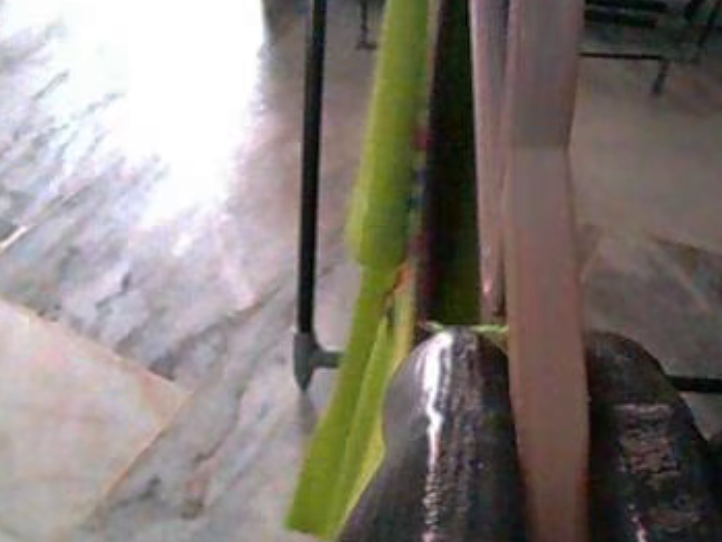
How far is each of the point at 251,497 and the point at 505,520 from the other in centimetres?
80.4

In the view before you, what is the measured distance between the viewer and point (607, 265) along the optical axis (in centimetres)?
104.6

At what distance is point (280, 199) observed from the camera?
1.118m

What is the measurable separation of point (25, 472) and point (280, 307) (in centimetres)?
31.5

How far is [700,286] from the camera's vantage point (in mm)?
1024

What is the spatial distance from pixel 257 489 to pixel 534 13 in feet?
2.642

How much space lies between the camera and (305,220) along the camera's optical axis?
32.20 inches

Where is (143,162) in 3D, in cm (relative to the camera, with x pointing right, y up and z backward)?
(-28.2, 14.2, -115.3)

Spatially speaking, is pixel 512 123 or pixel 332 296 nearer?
pixel 512 123

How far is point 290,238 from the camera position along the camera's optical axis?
1.069 m

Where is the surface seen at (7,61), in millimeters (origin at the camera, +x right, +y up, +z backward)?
(-503, 300, -1284)

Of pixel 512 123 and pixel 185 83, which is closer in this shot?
pixel 512 123

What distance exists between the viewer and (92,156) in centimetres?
115.3

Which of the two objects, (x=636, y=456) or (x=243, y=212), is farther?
(x=243, y=212)

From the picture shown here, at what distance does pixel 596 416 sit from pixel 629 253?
1048 millimetres

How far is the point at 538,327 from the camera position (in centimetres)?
7.1

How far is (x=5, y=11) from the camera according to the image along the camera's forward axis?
1369 mm

